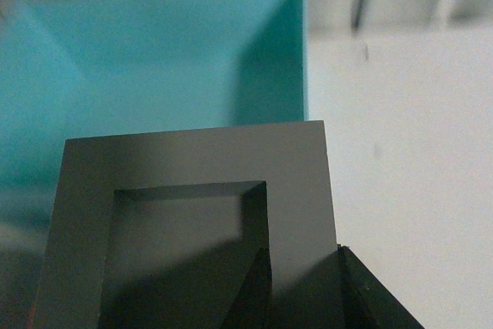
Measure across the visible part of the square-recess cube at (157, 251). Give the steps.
Real size ≈ 8.7 cm
Edges: (46, 251), (335, 251)
Apparent size = 335 - 46 = 289 px
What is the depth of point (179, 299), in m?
0.105
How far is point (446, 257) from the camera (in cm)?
28.9
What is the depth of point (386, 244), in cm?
30.1
